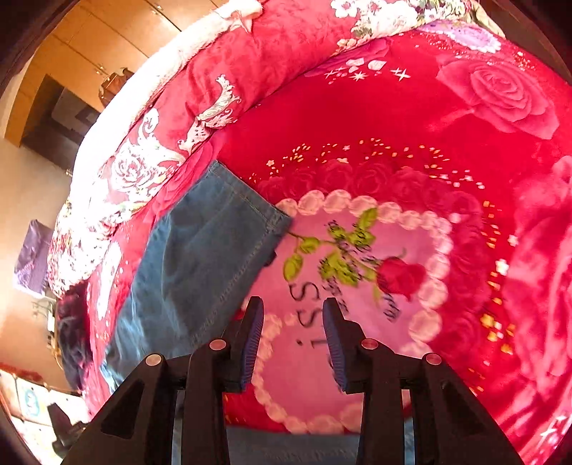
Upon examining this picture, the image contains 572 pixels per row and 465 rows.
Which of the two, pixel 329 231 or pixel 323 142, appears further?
pixel 323 142

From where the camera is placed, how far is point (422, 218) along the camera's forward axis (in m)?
0.167

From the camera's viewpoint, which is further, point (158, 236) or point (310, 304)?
point (158, 236)

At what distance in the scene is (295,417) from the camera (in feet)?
0.502

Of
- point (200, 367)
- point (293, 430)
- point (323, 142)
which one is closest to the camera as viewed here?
point (200, 367)

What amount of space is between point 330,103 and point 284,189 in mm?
158

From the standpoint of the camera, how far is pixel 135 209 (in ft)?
1.418

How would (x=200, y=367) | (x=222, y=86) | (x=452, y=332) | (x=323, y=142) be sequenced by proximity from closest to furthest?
1. (x=200, y=367)
2. (x=452, y=332)
3. (x=323, y=142)
4. (x=222, y=86)

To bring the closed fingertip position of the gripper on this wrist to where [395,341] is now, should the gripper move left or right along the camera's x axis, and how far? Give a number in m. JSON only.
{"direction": "right", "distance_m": 0.079}

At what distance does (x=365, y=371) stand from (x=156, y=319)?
281 mm

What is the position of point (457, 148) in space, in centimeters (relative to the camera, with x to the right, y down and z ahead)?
(17.6, -10.4, 16.7)

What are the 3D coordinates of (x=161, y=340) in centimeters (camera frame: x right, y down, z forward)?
(-16.8, 12.1, 23.0)

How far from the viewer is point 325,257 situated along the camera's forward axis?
0.196 meters

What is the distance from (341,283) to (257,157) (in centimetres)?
21.2

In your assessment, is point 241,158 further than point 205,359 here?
Yes

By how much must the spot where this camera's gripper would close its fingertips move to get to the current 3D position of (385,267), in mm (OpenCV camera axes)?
(76, -20, 39)

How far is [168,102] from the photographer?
278mm

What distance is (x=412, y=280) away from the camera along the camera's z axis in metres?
0.155

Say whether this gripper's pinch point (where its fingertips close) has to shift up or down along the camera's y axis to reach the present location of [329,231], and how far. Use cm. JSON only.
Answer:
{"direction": "up", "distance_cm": 5.1}

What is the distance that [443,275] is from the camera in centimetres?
14.4

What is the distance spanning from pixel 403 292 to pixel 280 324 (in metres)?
0.110

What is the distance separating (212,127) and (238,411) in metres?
0.446

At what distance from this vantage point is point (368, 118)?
230 mm

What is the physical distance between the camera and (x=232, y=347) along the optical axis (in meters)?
0.077

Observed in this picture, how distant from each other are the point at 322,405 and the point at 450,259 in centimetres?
16.0

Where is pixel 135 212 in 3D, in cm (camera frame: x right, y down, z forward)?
(-38.5, -8.4, 44.1)

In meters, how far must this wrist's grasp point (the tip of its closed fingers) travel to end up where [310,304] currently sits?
0.061
